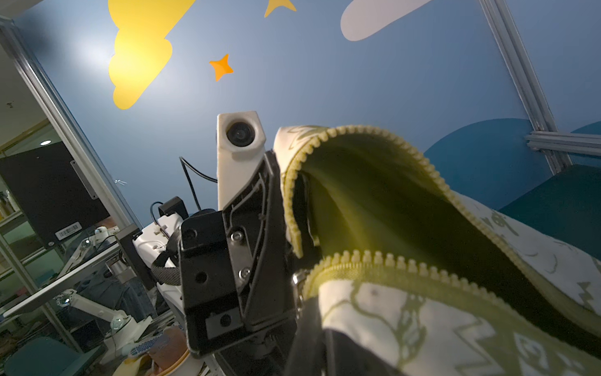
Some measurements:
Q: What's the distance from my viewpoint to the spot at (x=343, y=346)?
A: 6.8 cm.
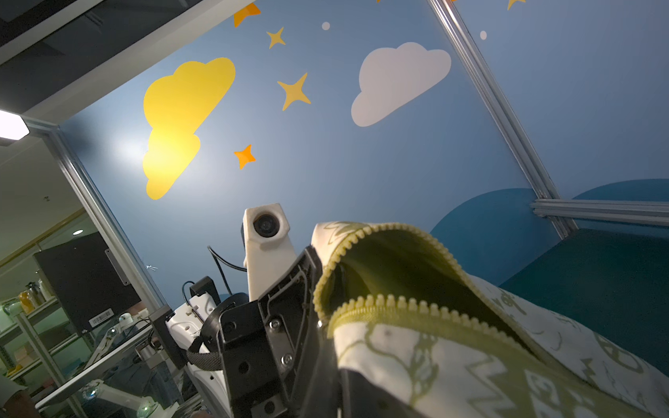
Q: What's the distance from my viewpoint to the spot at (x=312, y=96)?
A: 71.7 cm.
